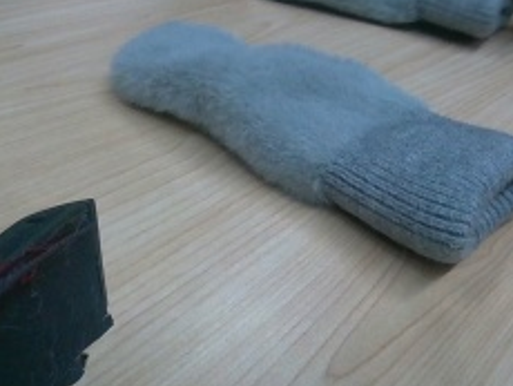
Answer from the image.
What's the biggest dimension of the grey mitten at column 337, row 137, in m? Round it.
0.20 m.
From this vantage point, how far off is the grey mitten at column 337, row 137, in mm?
206 mm.
